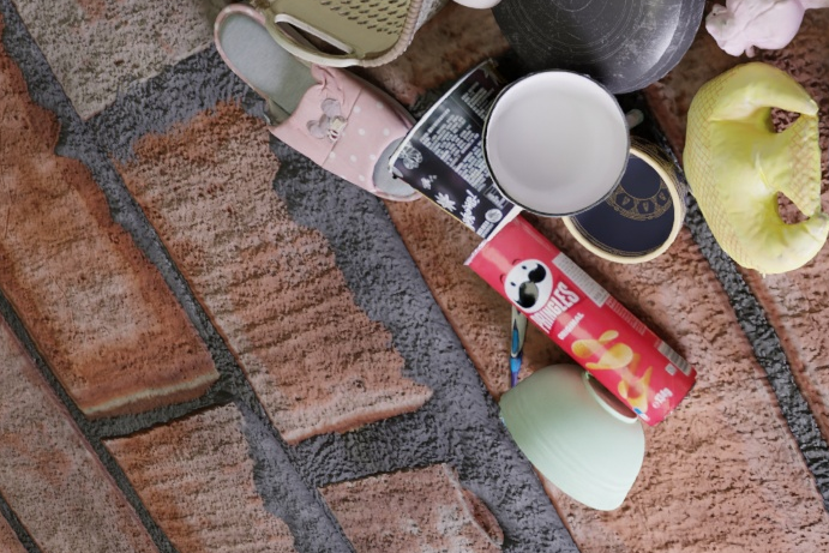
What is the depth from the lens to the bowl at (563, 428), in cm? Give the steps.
Edges: (505, 392), (625, 498)
Real size across the line of sight: about 15.1 cm
Size in the image = sqrt((625 - 505)^2 + (498 - 392)^2) = 160 px
Focal length: about 1100 px
Depth = focal length * real size / size in the image = 1100 * 15.1 / 160 = 103.8 cm
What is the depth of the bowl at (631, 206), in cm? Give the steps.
Edges: (674, 164), (595, 255)
Real size across the line of sight: about 10.4 cm
Size in the image = sqrt((674 - 595)^2 + (255 - 164)^2) = 121 px
Depth = focal length * real size / size in the image = 1100 * 10.4 / 121 = 94.5 cm
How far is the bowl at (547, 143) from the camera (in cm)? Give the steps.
Edges: (482, 142), (630, 142)
Real size across the line of sight: about 11.7 cm
Size in the image = 630 - 482 = 148 px
Depth = focal length * real size / size in the image = 1100 * 11.7 / 148 = 87.0 cm
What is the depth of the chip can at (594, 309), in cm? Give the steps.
Edges: (491, 237), (678, 404)
Real size across the line of sight: about 23.4 cm
Size in the image = sqrt((678 - 491)^2 + (404 - 237)^2) = 251 px
Depth = focal length * real size / size in the image = 1100 * 23.4 / 251 = 102.5 cm
